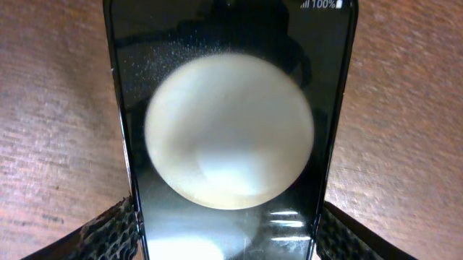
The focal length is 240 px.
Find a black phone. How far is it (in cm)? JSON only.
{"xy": [294, 32], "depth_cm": 6.8}
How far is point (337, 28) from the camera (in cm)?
6.7
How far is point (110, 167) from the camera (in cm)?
9.4
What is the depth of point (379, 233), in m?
0.109
